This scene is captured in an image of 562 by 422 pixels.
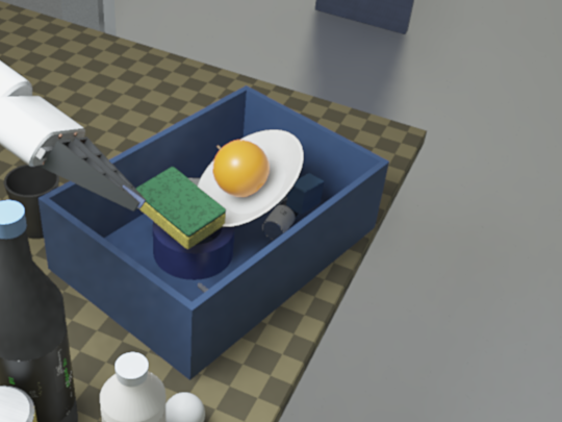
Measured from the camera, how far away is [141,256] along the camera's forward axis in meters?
1.071

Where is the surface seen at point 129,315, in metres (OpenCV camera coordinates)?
(-0.181, 0.124, 0.952)

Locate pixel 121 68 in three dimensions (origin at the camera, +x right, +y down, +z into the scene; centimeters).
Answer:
(-28.7, -25.6, 143.6)

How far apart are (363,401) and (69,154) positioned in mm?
1232

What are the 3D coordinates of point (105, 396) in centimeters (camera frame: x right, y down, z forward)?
(-16.8, 17.8, 76.5)

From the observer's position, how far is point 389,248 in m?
2.195

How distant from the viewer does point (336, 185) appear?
116.4 centimetres

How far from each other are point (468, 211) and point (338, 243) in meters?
1.351

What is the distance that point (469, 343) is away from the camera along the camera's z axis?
6.429ft

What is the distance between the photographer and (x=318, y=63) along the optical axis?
2.928 m

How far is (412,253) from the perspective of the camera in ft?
7.177

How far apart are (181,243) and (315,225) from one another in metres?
0.168

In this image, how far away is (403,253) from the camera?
2184mm

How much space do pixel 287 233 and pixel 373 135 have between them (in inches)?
17.32

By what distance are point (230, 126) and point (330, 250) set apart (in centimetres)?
26.5

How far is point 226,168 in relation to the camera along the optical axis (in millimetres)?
1017

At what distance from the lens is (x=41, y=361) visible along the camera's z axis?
75.2 cm

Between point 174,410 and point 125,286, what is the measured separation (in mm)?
161
